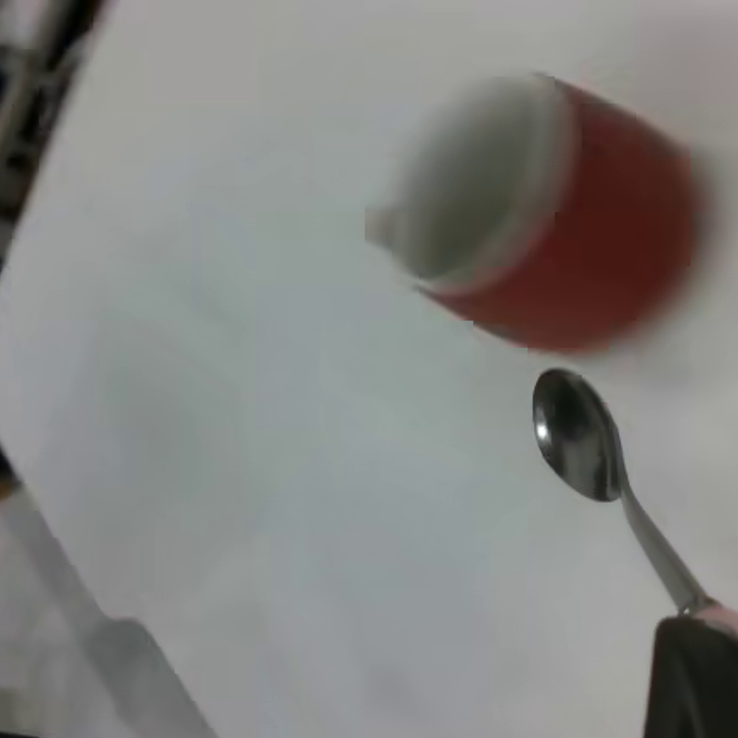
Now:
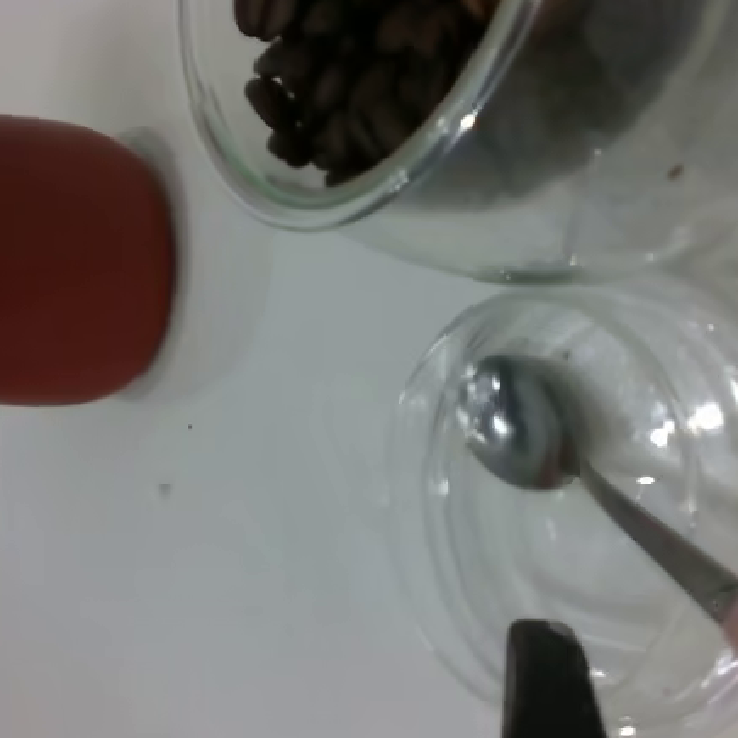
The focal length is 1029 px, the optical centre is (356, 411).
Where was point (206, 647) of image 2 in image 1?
[607, 595]
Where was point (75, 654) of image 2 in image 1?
[414, 536]
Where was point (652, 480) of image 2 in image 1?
out of view
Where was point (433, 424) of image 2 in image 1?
out of view
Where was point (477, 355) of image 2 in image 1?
out of view
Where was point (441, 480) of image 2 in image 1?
out of view
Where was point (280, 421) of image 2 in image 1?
out of view
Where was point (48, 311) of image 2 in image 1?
[612, 287]
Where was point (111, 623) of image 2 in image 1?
[476, 530]
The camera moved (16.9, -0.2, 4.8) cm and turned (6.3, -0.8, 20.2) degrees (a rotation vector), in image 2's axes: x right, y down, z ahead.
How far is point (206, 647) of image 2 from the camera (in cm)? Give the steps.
Same point in image 1: (607, 595)
Lens distortion: small
With the camera's turn undone = (607, 595) rotated by (-6.3, 0.8, -20.2) degrees = (697, 609)
Parallax in x = 697 − 206 = 491 px
Pixels from centre = 697 − 356 = 341 px
Depth = (focal length × move right − pixels from centre × move ahead) / parallax = (1029 × 16.9 − 341 × 4.8) / 491 = (17390.1 − 1636.8) / 491 = 15753.3 / 491 = 32.1 cm
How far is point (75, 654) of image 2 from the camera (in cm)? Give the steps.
Same point in image 1: (414, 536)
Lens distortion: small
With the camera's turn undone = (414, 536) rotated by (-6.3, 0.8, -20.2) degrees = (490, 620)
Parallax in x = 490 − 75 = 415 px
Pixels from centre = 490 − 356 = 134 px
Depth = (focal length × move right − pixels from centre × move ahead) / parallax = (1029 × 16.9 − 134 × 4.8) / 415 = (17390.1 − 643.2) / 415 = 16746.9 / 415 = 40.4 cm
